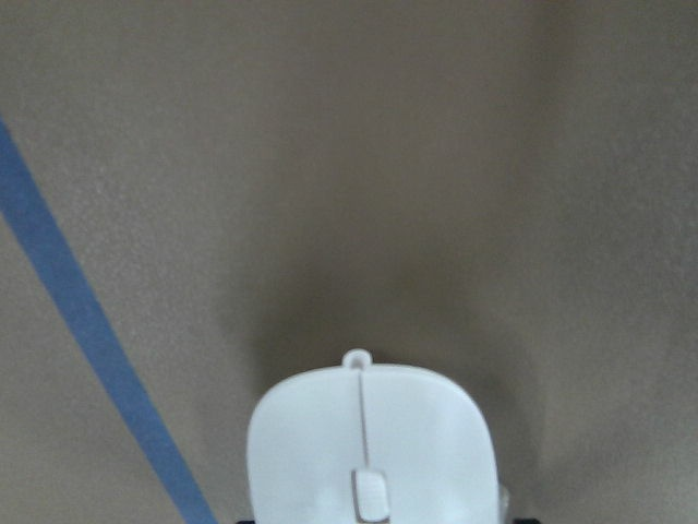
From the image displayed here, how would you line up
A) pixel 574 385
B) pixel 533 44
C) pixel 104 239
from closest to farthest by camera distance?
pixel 533 44, pixel 104 239, pixel 574 385

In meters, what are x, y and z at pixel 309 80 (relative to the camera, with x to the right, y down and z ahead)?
(-0.007, -0.033, 0.090)

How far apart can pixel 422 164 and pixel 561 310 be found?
1.96 inches

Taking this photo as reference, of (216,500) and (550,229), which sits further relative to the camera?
(216,500)

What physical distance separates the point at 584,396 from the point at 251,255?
93 millimetres

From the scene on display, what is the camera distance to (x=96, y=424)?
141mm

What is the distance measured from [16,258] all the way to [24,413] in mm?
52

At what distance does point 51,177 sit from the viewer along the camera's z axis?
0.333 feet

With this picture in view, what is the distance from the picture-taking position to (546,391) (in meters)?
0.13

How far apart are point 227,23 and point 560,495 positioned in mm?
157

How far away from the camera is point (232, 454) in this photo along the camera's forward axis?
5.83 inches

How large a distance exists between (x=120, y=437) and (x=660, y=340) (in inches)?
5.69

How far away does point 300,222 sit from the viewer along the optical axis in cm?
10.6

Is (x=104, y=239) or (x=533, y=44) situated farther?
(x=104, y=239)

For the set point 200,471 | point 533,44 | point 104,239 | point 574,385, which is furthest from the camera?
point 200,471

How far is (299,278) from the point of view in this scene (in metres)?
0.11

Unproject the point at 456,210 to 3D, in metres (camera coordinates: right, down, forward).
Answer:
(0.022, -0.011, 0.104)

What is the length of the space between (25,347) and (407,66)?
4.45 inches

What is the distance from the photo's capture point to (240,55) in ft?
0.29

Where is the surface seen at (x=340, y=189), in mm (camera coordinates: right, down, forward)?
(-2, -15, 102)

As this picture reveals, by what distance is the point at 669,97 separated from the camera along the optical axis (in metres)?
0.09

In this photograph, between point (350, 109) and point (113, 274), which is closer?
point (350, 109)

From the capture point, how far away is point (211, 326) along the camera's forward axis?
0.401ft
